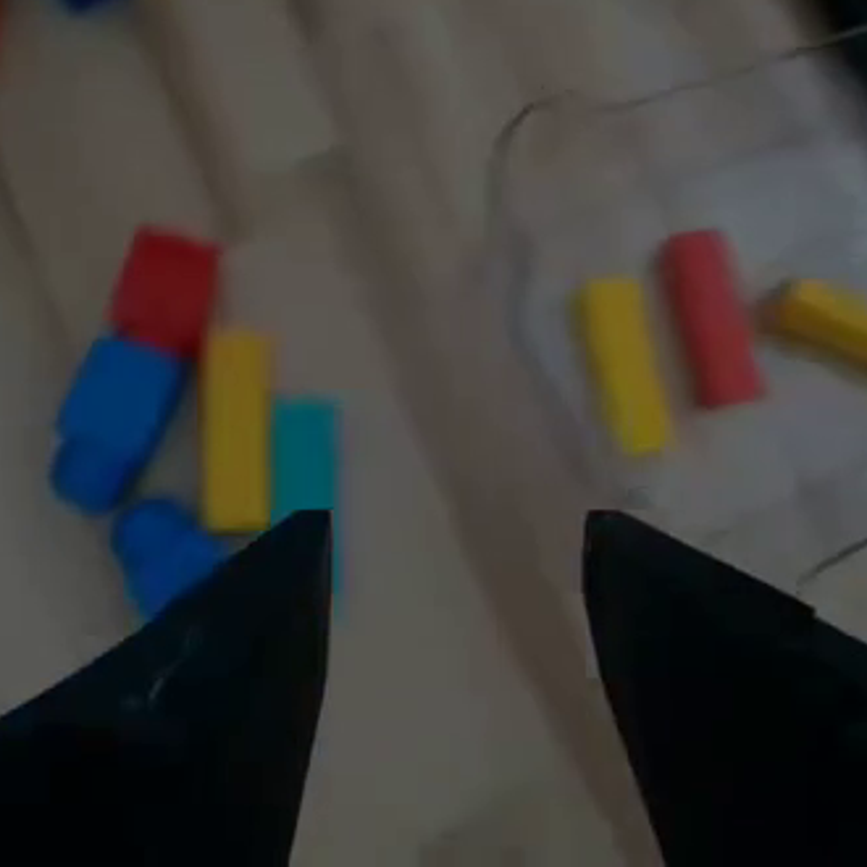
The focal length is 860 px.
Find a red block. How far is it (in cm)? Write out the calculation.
Location: (710, 313)
Edge pixels: (687, 232), (735, 404)
Size in the image = √((735 − 687)² + (404 − 232)²) = 179 px
Actual size ≈ 7.7 cm
Depth = focal length × actual size ÷ size in the image = 860 × 7.7 ÷ 179 = 37.0 cm
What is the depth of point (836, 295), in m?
0.356
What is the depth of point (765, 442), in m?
0.365
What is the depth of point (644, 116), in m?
0.389
